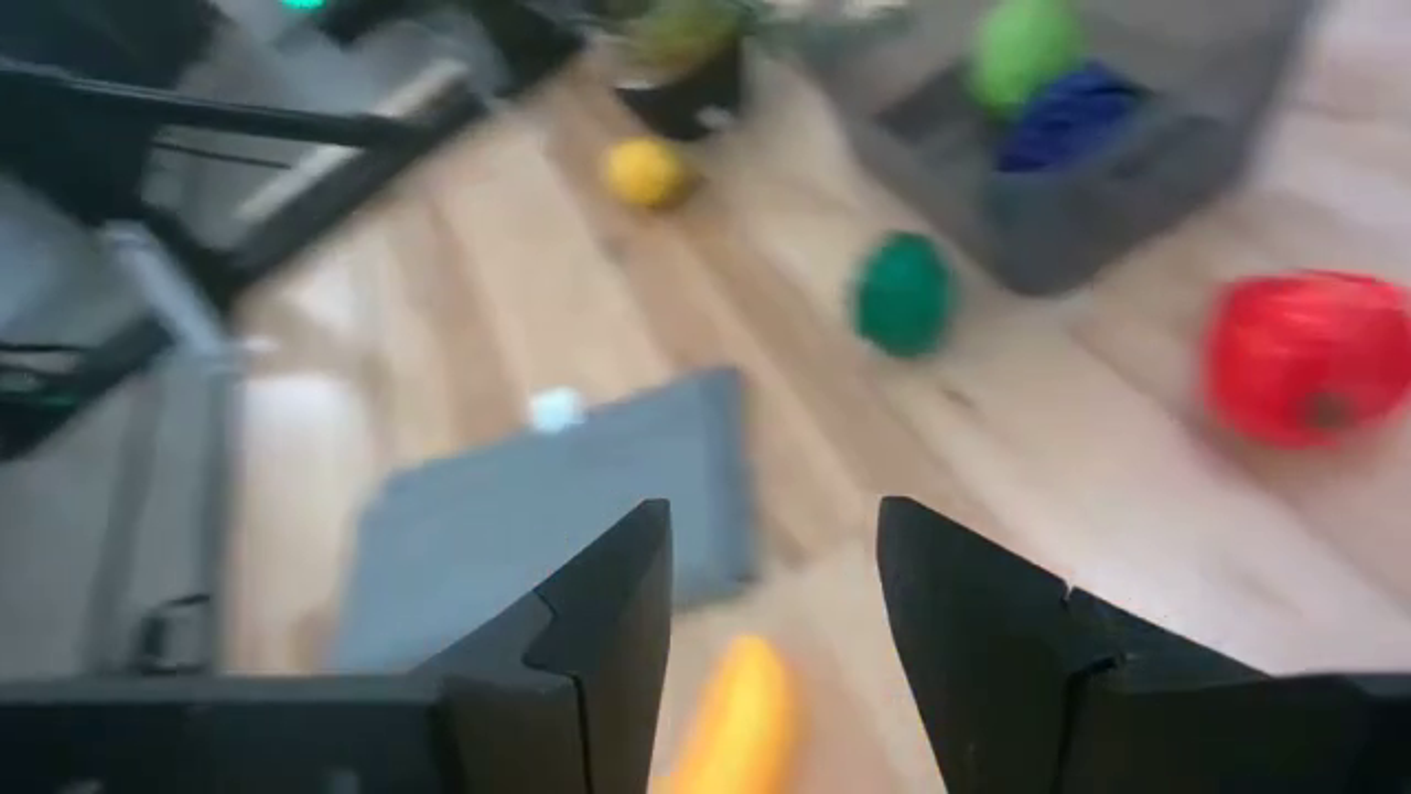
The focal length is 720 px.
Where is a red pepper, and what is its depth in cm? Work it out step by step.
Pixel: (1310, 329)
Opposite edges: (1307, 272), (1307, 446)
Size in the image = 446 - 272 = 174 px
Physical size ≈ 5.5 cm
Depth = focal length × physical size / size in the image = 720 × 5.5 / 174 = 22.8 cm
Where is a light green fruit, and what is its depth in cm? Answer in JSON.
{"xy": [1030, 34], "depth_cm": 33.9}
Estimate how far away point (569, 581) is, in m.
0.077
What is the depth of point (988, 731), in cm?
7.3
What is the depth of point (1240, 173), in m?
0.299
